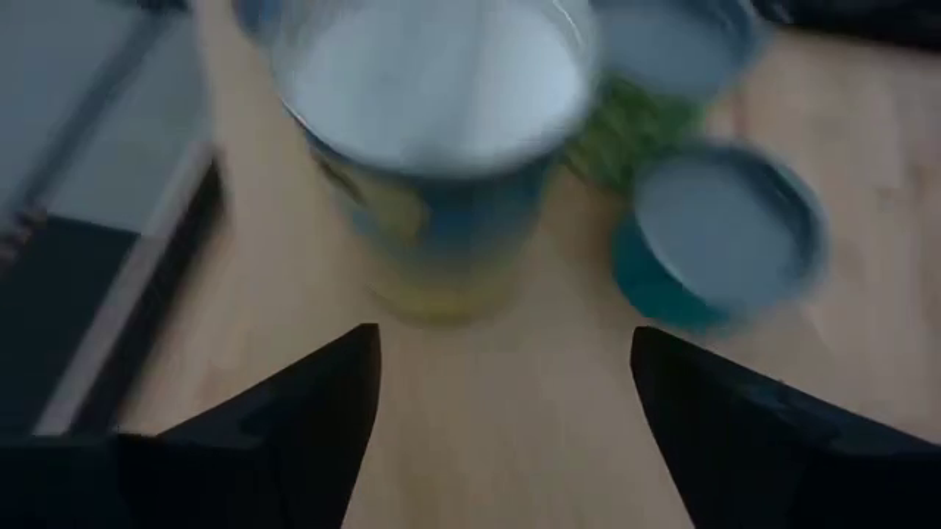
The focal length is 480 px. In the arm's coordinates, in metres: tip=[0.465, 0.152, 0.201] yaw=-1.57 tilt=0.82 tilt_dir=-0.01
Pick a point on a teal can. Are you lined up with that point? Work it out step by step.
Teal can: at (721, 237)
Where the gripper would land if it went straight down: (501, 404)
Offset right in the picture ≈ 0.074 m
Offset up in the picture ≈ 0.051 m
Picture right, in the arm's axes = (cos(yaw), sin(yaw)) = (cos(-1.57), sin(-1.57)) = (0.001, -1.000)
Picture up, in the arm's axes = (-sin(yaw), cos(yaw)) = (1.000, 0.001)
Move = offset right · picture right + offset up · picture up = 0.074 · (0.001, -1.000) + 0.051 · (1.000, 0.001) = (0.051, -0.074) m
New position = tip + move = (0.465, 0.152) + (0.051, -0.074) = (0.516, 0.078) m
Distance to move = √(0.051² + (-0.074)²) = 0.090 m
Lined up (within 0.02 m)? 0.090 ≥ 0.02, so no
